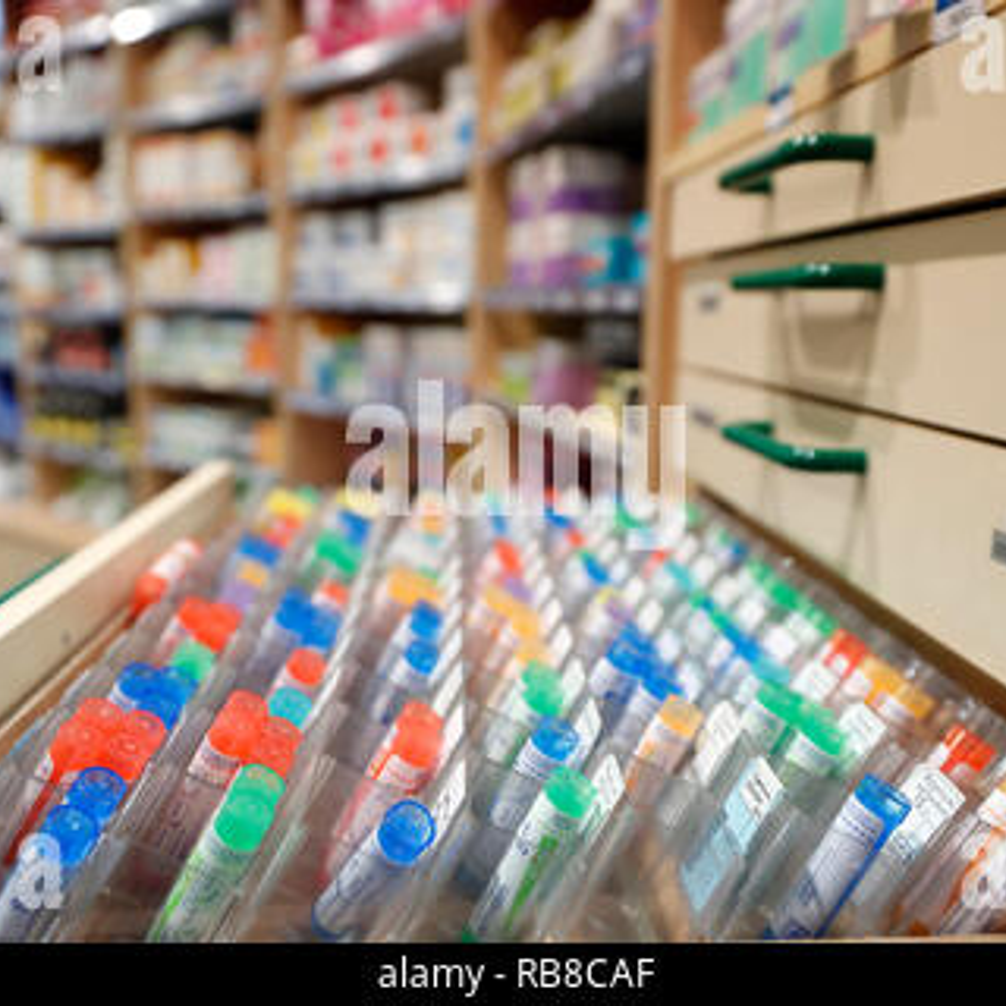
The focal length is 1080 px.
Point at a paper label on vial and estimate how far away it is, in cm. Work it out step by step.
Position in the image: (831, 872)
Edges: (787, 938), (869, 809)
Apparent size = sqrt((869 - 787)**2 + (938 - 809)**2) = 153 px
True size ~ 4.5 cm
Distance = focal length * true size / apparent size = 1080 * 4.5 / 153 = 31.8 cm
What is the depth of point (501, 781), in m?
0.36
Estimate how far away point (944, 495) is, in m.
0.41
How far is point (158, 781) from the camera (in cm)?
33.9
